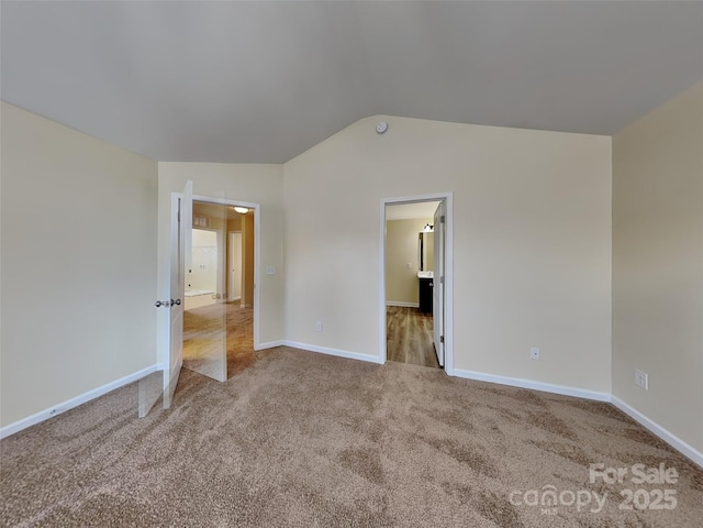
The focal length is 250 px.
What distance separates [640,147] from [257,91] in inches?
120

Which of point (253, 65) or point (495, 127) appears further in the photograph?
point (495, 127)

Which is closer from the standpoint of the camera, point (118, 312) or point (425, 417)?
point (425, 417)

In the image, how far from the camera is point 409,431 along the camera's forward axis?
181 centimetres

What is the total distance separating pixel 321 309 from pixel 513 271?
2.25 m

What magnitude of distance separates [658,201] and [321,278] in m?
3.08

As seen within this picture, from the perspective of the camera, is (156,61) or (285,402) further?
(285,402)

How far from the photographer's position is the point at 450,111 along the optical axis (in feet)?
8.09

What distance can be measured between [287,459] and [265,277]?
7.53 ft

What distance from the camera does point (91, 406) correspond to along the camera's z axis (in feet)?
6.89

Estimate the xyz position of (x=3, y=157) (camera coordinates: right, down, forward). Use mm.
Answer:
(-2373, -723, 1713)

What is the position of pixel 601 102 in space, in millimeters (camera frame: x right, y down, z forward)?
(1844, -1187, 1852)

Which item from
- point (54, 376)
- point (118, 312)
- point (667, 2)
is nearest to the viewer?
point (667, 2)

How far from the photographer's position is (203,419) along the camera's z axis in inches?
75.5

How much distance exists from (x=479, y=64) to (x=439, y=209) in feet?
5.03

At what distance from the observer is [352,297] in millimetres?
3164

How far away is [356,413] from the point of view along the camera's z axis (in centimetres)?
203

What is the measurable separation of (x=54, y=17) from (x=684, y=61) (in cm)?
346

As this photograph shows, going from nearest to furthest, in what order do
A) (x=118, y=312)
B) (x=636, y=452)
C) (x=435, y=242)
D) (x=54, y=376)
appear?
(x=636, y=452)
(x=54, y=376)
(x=118, y=312)
(x=435, y=242)

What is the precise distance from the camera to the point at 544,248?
2.35 metres

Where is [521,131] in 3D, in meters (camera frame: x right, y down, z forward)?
(1.63, -1.27, 2.41)

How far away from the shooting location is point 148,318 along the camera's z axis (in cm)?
271

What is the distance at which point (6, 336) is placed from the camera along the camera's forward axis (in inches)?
68.9
